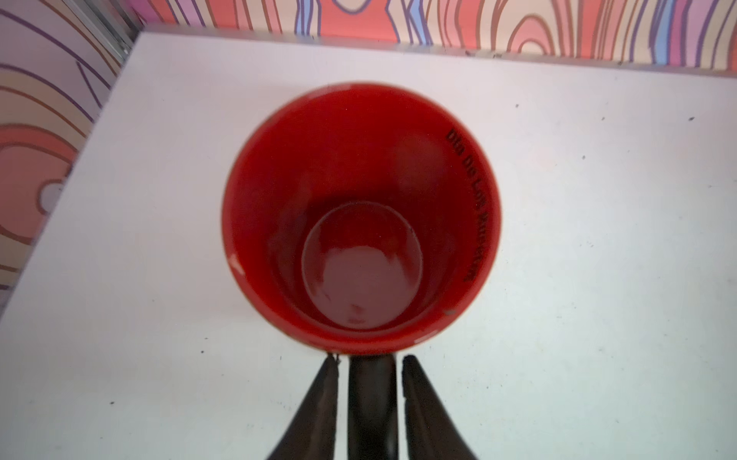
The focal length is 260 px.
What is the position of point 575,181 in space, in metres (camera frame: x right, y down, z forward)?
(0.187, -0.038, 0.235)

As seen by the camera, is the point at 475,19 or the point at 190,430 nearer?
the point at 190,430

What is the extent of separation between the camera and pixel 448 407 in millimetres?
171

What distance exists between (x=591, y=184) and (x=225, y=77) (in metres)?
0.36

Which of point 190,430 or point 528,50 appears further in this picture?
point 528,50

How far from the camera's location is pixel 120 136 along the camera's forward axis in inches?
9.13

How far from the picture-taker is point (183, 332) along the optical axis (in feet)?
0.59

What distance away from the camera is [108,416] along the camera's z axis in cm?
16.2

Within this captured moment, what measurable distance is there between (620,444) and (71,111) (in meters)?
0.54

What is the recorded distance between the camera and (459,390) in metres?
0.17

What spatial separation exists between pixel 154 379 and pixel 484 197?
22.5 cm

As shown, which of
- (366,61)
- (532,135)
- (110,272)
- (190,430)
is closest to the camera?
(190,430)

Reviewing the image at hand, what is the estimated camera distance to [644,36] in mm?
289

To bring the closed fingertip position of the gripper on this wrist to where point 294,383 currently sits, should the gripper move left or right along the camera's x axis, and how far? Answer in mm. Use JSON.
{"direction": "left", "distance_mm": 51}

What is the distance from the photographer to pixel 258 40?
0.962 ft

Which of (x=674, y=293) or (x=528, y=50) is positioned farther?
(x=528, y=50)

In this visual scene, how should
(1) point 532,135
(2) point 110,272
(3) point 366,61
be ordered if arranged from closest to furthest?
(2) point 110,272 → (1) point 532,135 → (3) point 366,61

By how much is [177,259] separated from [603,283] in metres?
0.33

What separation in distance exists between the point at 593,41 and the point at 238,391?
476mm

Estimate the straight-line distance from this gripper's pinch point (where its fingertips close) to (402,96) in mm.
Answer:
106

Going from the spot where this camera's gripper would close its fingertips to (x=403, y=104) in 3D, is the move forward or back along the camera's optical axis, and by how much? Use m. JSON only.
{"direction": "forward", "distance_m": 0.020}

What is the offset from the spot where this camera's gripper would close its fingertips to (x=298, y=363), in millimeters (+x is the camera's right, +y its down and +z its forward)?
(-49, 38, 81)

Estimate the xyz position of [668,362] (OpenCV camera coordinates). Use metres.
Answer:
(0.215, 0.092, 0.185)

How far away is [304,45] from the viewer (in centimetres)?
28.2

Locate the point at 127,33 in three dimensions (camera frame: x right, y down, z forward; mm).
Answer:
(-275, -205, 292)

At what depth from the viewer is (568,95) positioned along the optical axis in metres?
0.27

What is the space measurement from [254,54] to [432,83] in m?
0.19
